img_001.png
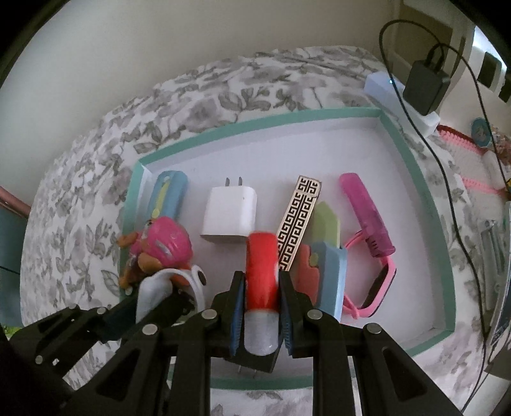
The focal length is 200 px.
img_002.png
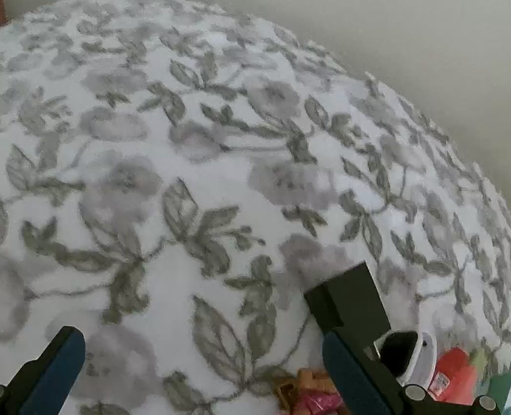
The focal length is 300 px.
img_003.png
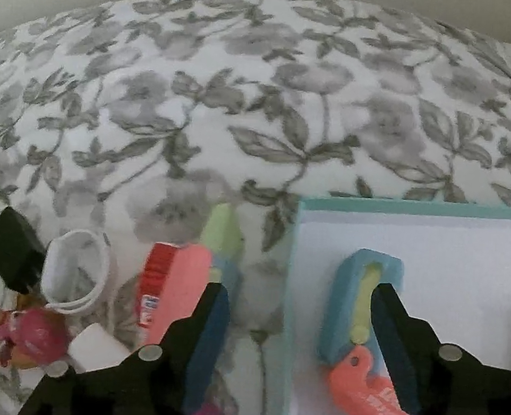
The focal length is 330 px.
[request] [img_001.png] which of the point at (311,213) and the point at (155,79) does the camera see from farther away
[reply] the point at (155,79)
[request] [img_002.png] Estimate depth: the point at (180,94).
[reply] 273 mm
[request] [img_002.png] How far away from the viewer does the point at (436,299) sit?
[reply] 222 mm
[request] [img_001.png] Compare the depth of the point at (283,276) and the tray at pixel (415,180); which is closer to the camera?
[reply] the point at (283,276)
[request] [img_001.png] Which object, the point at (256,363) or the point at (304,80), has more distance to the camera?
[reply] the point at (304,80)
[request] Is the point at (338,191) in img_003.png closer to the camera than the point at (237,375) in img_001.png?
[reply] no
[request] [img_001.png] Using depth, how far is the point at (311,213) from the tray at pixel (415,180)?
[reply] 110 mm
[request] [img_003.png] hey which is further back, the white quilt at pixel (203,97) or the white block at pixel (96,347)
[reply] the white quilt
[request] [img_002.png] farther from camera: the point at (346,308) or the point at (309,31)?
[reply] the point at (309,31)
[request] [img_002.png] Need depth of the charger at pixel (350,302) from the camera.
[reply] 171 mm
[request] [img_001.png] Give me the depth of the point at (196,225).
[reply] 180 mm
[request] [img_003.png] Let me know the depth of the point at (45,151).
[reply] 250 mm
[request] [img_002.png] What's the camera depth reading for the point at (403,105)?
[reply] 375 mm
